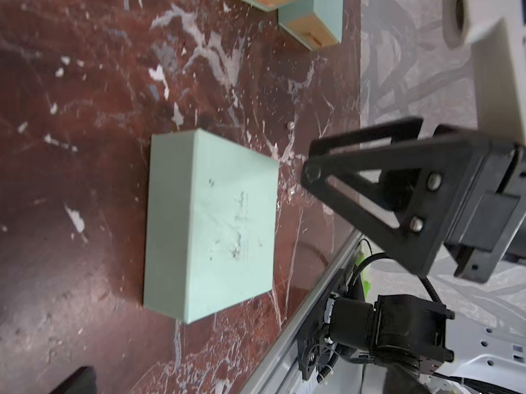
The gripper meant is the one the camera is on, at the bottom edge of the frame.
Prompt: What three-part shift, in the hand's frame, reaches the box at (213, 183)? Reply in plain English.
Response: Looks like 0.013 meters to the left, 0.034 meters up and 0.081 meters forward.

